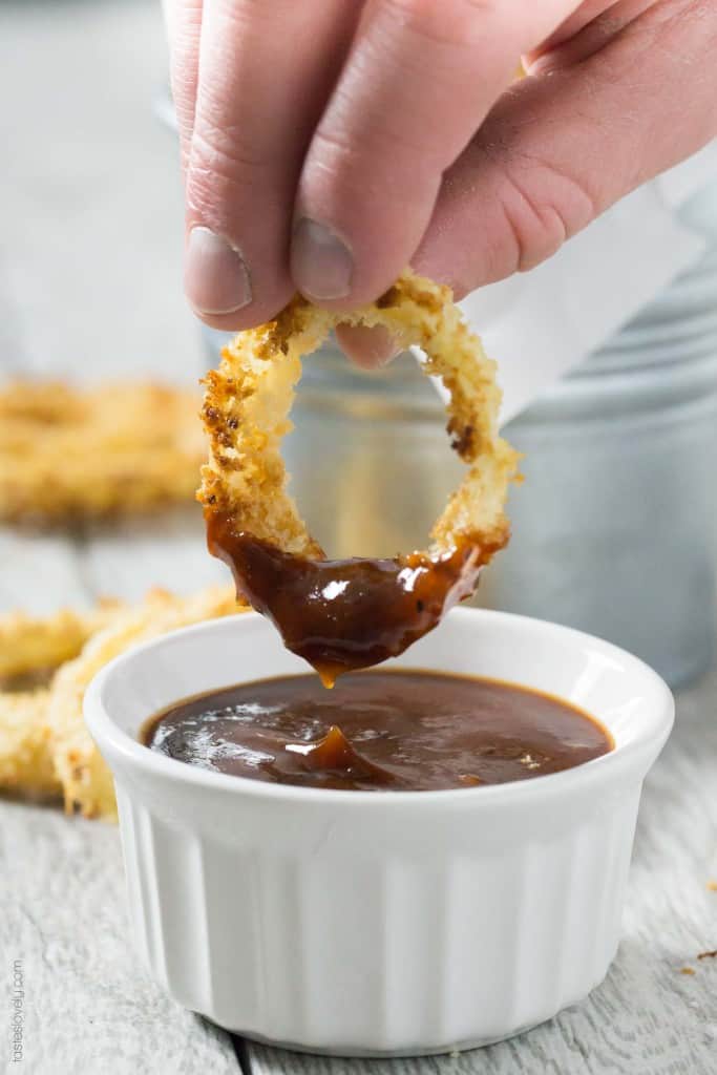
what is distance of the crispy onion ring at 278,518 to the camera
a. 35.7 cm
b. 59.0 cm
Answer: a. 35.7 cm
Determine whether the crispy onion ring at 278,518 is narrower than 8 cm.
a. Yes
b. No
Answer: a. Yes
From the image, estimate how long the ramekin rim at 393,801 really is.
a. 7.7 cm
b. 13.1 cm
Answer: a. 7.7 cm
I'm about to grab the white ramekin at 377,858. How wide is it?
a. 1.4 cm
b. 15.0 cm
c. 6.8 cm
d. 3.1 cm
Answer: c. 6.8 cm
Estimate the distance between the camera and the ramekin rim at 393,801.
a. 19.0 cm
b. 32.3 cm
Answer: b. 32.3 cm
